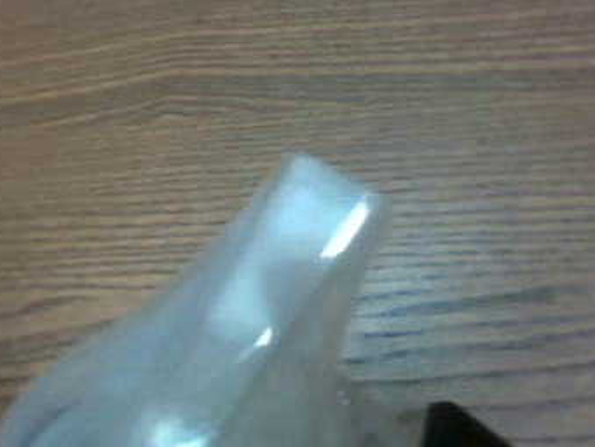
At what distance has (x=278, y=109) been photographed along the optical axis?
0.817ft

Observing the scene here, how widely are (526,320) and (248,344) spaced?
10.1cm

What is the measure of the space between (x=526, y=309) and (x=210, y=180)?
13.4 centimetres

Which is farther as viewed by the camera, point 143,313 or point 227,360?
point 143,313

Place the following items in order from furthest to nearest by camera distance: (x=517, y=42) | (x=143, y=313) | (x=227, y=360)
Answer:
(x=517, y=42) > (x=143, y=313) > (x=227, y=360)

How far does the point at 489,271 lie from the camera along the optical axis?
0.219 meters

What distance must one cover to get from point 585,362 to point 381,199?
0.092 metres

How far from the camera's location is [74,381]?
21.7cm

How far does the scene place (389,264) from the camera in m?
0.223

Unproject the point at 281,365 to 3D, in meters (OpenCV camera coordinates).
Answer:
(-0.006, 0.051, 0.202)

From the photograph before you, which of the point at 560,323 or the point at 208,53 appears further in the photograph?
the point at 208,53

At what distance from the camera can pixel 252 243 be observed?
226 millimetres

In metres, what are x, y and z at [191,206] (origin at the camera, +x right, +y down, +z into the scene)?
(-0.046, -0.007, 0.240)

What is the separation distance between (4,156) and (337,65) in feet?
0.530

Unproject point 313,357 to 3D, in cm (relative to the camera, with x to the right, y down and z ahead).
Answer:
(0.5, 4.8, 20.5)

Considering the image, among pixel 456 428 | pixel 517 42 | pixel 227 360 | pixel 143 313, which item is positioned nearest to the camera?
pixel 456 428

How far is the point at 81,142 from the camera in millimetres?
256

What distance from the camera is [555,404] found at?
0.665ft

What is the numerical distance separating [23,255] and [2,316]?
1.10 inches

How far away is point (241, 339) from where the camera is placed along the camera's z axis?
20.6 cm

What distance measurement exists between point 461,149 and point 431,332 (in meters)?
0.075

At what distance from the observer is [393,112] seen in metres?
0.242

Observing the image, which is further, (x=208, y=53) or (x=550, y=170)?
(x=208, y=53)
